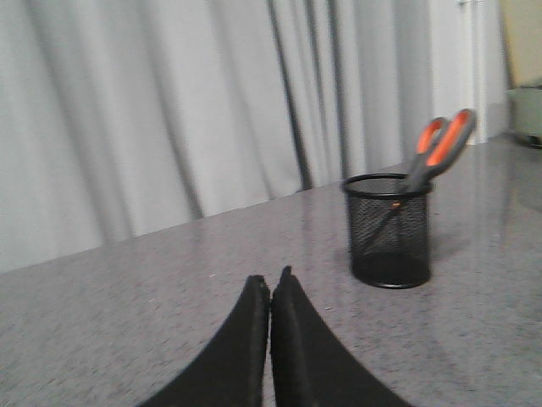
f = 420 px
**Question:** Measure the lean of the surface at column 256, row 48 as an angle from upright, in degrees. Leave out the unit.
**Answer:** 2

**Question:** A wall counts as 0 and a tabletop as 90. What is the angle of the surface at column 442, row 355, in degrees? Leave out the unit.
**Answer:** 90

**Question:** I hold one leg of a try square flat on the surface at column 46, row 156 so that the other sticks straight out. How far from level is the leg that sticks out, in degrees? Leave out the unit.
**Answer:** 1

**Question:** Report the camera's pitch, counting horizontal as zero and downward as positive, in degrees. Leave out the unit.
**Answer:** 18

